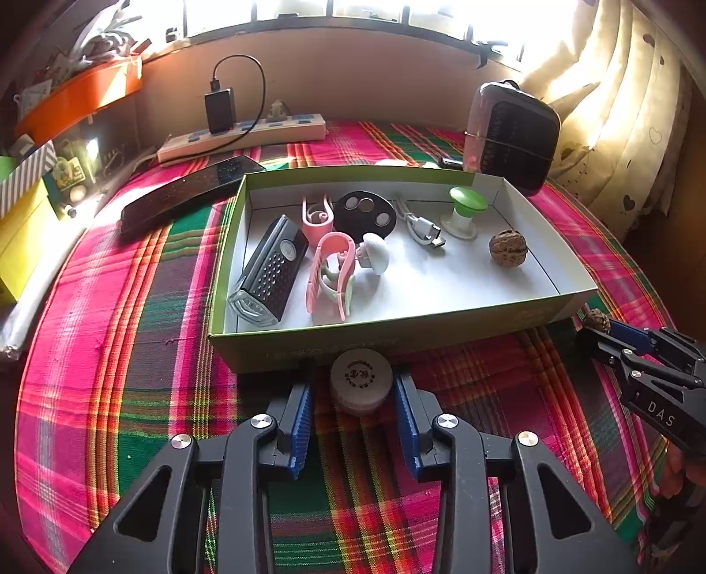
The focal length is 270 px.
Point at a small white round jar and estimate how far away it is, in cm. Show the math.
Position in the image: (360, 385)
Edges: (330, 388), (392, 375)
Apparent size = sqrt((392 - 330)^2 + (388 - 375)^2) = 63 px
Physical size: about 2.6 cm
Distance from the camera = focal length * physical size / apparent size = 270 * 2.6 / 63 = 11.1 cm
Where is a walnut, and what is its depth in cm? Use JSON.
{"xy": [508, 248], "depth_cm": 17.1}
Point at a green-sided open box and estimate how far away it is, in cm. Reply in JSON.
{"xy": [397, 338], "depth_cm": 11.8}
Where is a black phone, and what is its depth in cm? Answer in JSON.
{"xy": [189, 190], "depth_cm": 21.4}
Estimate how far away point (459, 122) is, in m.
0.453
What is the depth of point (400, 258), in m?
0.180
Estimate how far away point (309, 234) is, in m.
0.173
